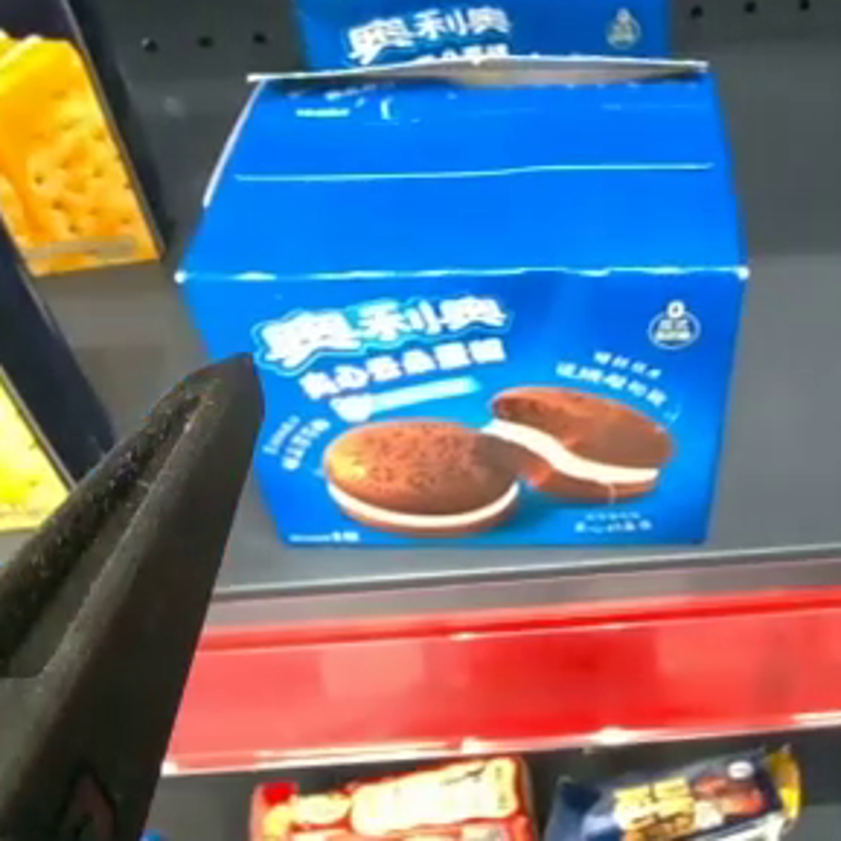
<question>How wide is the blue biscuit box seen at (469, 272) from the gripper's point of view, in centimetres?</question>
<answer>10.7 centimetres.</answer>
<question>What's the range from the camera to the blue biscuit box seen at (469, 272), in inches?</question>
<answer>7.0 inches.</answer>
